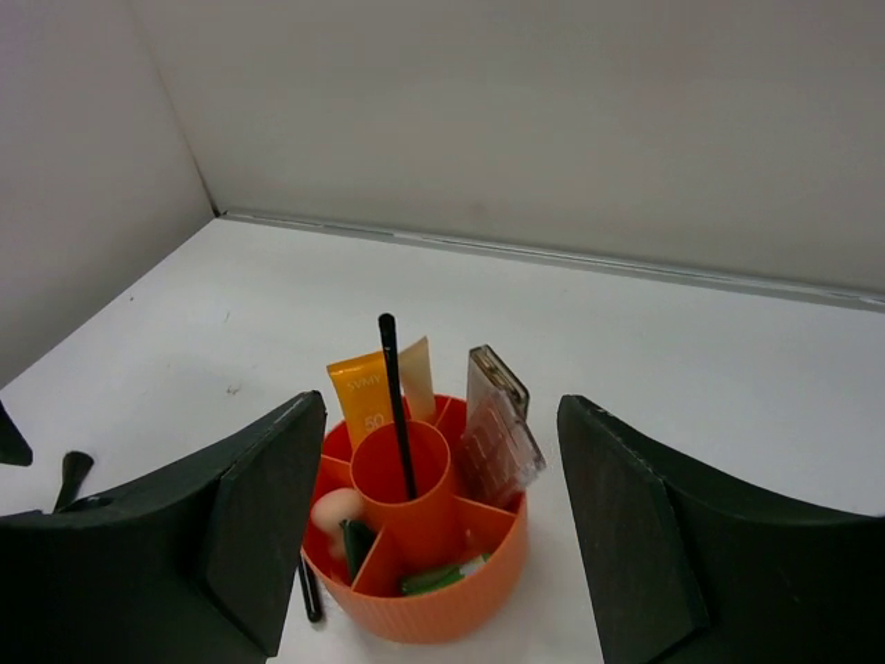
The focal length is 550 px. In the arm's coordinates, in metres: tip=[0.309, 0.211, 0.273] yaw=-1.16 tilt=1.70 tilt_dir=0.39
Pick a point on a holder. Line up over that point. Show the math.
Holder: pixel (437, 529)
Spot straight below the gripper: below the picture
Gap right in the picture ~ -0.028 m
Gap up in the picture ~ 0.070 m
Picture right, in the arm's axes = (cos(yaw), sin(yaw)) = (cos(-1.16), sin(-1.16)) = (0.399, -0.917)
Picture up, in the arm's axes = (-sin(yaw), cos(yaw)) = (0.917, 0.399)
Move = gap right * picture right + gap up * picture up = -0.028 * (0.399, -0.917) + 0.070 * (0.917, 0.399) = (0.053, 0.054) m
Target = tip + move = (0.309, 0.211) + (0.053, 0.054) = (0.362, 0.265) m
Distance to move = sqrt(0.053**2 + 0.054**2) = 0.076 m
Lined up already (within 0.02 m)? 0.076 >= 0.02, so no
